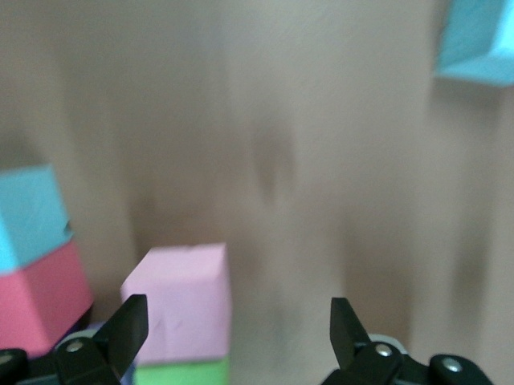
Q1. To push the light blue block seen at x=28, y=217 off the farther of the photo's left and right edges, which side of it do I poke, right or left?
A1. left

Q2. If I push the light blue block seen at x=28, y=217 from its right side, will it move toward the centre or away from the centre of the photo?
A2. away from the centre

